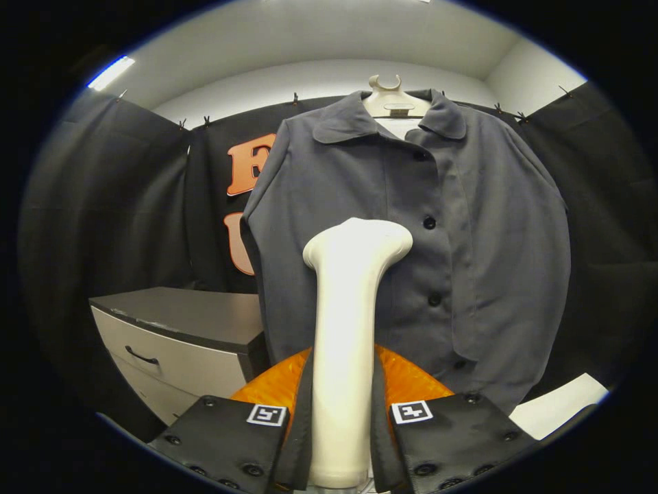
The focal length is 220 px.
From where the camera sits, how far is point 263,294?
24.0 centimetres

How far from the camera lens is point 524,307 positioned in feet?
0.64

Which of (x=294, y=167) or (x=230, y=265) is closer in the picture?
(x=294, y=167)

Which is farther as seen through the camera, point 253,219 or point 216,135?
point 216,135

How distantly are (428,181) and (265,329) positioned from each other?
0.29m

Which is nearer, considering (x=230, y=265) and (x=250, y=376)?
(x=250, y=376)

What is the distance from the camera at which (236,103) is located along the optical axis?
1506mm

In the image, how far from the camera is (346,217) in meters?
0.26

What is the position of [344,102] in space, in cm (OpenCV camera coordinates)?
(2.0, -26.8, 29.1)

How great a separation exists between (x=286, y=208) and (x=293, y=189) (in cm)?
3.0

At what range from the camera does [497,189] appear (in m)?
0.23

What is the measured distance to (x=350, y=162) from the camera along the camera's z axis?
0.27 metres

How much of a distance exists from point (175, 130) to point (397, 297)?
4.784 feet

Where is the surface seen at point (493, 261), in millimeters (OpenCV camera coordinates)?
(198, 17, 219)

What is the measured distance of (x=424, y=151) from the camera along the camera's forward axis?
0.23 m

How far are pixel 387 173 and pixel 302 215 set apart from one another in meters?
0.12

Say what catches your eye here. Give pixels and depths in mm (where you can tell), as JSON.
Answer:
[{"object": "grey-topped white drawer cabinet", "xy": [185, 343], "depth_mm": 257}, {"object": "white ceiling", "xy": [322, 34]}]

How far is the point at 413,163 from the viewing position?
0.804 feet
